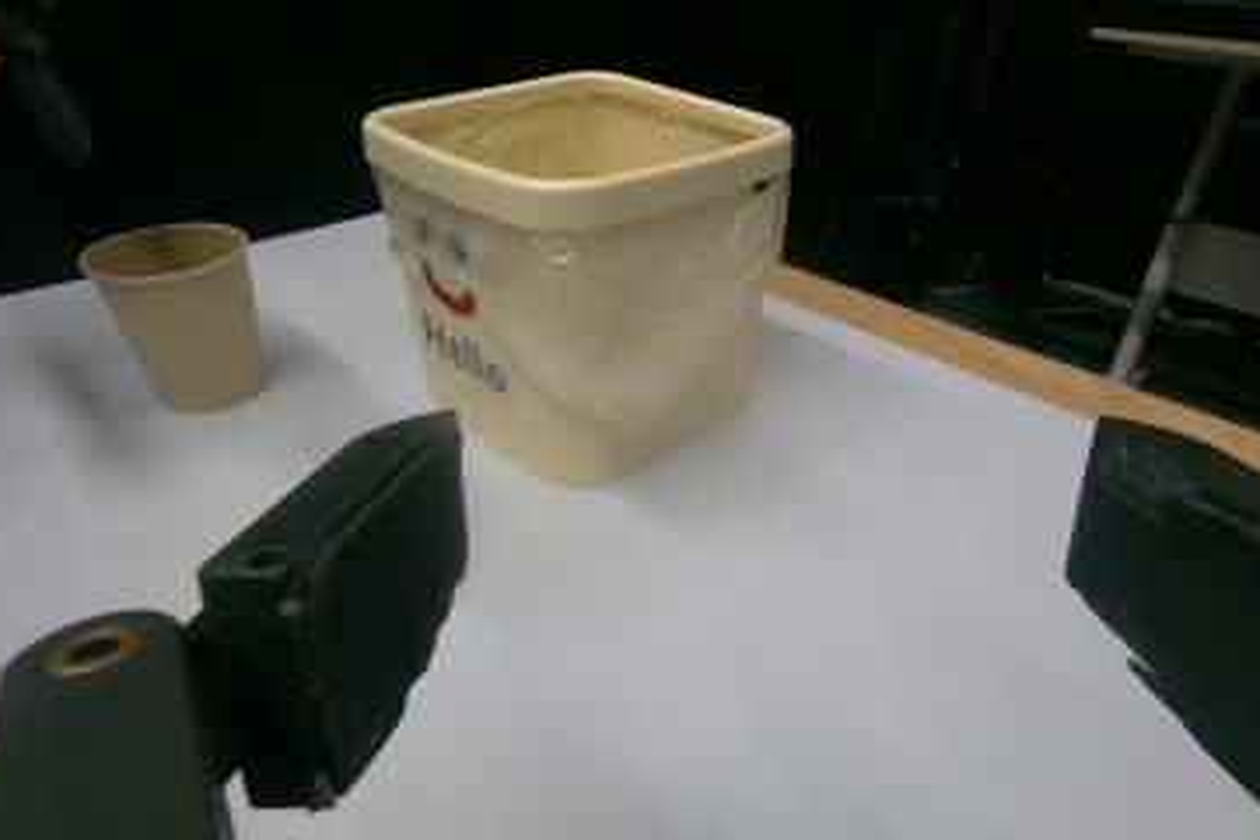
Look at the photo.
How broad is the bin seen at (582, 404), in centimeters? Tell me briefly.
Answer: Maybe 18.4 centimeters.
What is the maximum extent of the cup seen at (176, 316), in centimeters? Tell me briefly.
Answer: I'd guess 10.1 centimeters.
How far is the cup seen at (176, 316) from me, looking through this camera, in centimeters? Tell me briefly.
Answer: Estimated at 36.6 centimeters.
